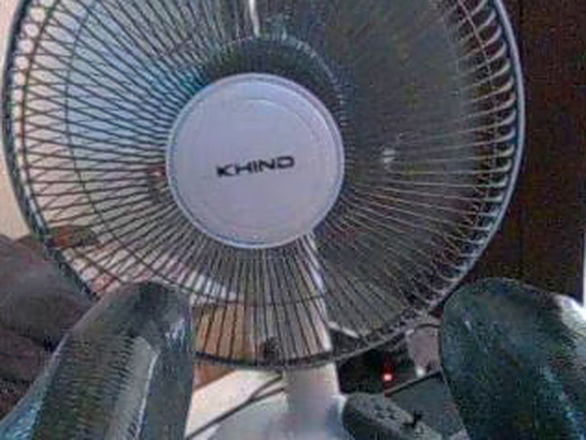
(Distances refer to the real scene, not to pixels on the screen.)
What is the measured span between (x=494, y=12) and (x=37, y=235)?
13.42 inches

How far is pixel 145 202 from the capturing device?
0.520 m

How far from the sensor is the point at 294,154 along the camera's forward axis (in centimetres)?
43.8

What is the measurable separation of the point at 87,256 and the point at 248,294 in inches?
4.67

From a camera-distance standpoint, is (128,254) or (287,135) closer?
(287,135)

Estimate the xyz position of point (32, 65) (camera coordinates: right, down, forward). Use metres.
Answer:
(-0.172, -0.101, 0.490)

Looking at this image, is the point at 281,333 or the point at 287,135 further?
the point at 281,333

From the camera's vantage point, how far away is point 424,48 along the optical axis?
50.3 centimetres

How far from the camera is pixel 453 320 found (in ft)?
0.332

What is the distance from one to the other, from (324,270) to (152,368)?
1.578 ft

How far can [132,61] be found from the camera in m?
0.507

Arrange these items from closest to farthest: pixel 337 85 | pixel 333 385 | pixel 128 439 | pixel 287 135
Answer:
pixel 128 439, pixel 287 135, pixel 337 85, pixel 333 385

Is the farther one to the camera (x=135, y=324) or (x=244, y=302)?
(x=244, y=302)

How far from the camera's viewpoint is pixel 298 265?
534 mm

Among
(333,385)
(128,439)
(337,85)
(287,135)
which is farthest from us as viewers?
(333,385)

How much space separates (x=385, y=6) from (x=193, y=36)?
13.0 cm

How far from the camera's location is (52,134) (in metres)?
0.505

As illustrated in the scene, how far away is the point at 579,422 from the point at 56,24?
0.484 meters

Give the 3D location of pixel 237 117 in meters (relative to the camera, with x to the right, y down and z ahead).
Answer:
(-0.033, -0.059, 0.433)

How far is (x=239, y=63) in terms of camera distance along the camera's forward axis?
521 mm

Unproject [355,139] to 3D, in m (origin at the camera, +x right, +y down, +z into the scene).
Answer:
(0.043, -0.055, 0.524)

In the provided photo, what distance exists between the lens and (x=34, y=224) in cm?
51.7

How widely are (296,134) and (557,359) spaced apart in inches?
14.47
